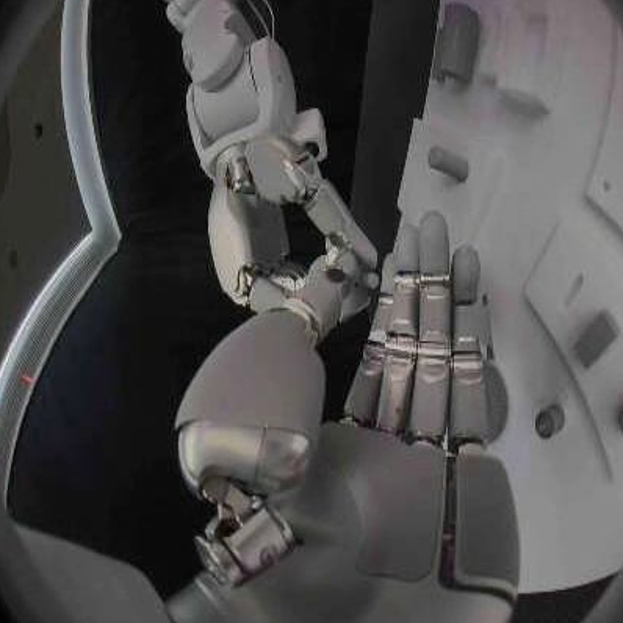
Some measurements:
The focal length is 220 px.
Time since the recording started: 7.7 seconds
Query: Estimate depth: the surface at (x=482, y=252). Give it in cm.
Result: 14.0 cm
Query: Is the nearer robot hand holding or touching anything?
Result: It isn't gripping any object, though its thumb seems to meet the other robot hand.
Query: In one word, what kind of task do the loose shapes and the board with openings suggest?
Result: Sorting
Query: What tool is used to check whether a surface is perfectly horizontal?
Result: A spirit level
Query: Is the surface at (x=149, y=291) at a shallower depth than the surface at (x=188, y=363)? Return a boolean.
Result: false
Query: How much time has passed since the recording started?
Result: 7.7 seconds have passed since the recording started.
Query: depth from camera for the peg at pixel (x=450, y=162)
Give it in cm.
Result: 13.5 cm
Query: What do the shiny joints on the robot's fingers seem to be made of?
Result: The shiny finger joints seem to be made of metal.
